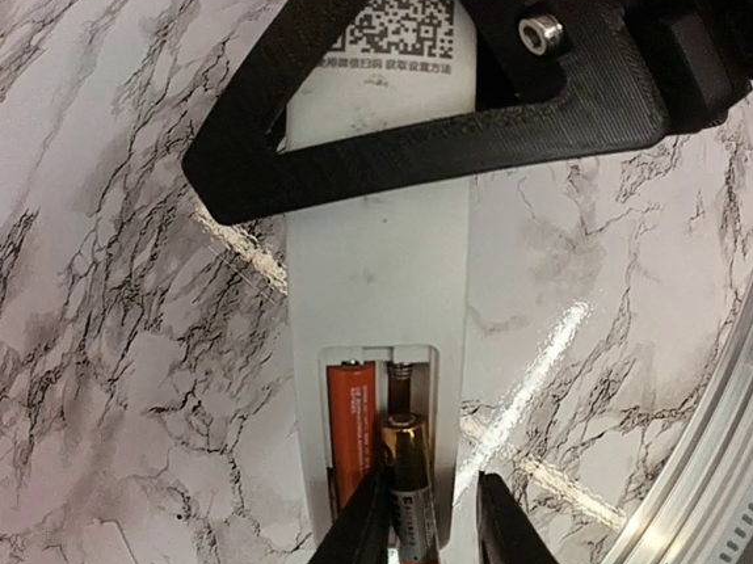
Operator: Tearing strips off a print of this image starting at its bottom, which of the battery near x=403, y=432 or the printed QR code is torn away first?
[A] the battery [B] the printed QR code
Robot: A
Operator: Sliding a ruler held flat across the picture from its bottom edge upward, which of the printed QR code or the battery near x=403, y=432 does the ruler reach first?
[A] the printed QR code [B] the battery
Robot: B
